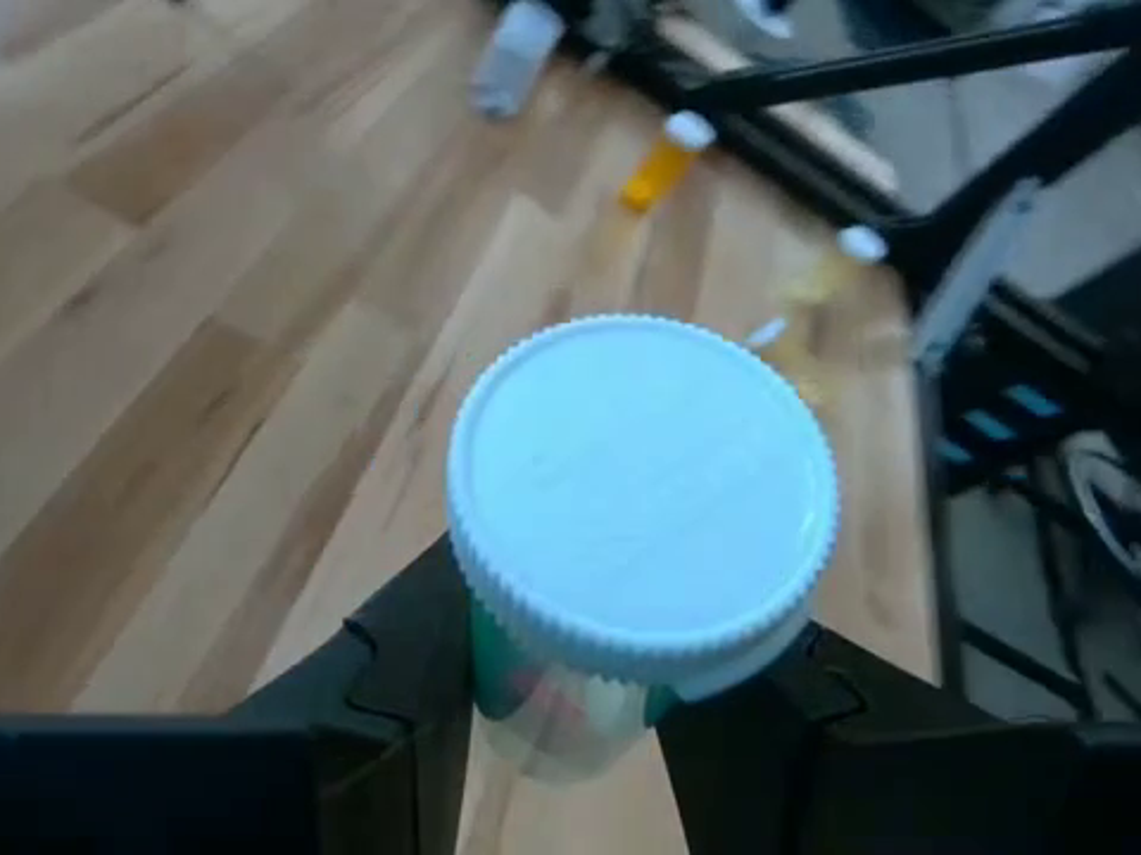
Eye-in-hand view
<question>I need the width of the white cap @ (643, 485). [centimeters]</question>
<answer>about 3.1 cm</answer>
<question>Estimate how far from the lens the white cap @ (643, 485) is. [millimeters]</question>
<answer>about 60 mm</answer>
